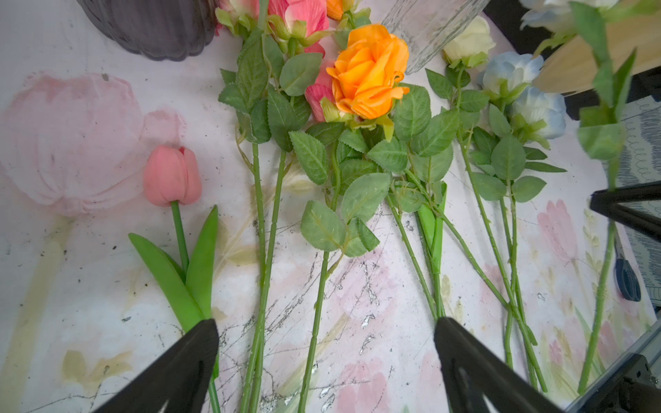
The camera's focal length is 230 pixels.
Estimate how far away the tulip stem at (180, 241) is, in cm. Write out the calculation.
Real size ~ 5.0 cm
Edges: (174, 201), (186, 271)
Size in the image = sqrt((186 - 174)**2 + (271 - 201)**2) = 71 px
Distance = focal length * real size / size in the image = 230 * 5.0 / 71 = 16.2 cm
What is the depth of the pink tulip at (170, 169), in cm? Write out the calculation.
Real size ~ 3.8 cm
Edges: (168, 146), (174, 200)
Size in the image = sqrt((174 - 168)**2 + (200 - 146)**2) = 54 px
Distance = focal length * real size / size in the image = 230 * 3.8 / 54 = 16.2 cm
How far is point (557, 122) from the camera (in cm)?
35.2
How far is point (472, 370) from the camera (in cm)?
7.3
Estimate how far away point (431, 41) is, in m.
0.277
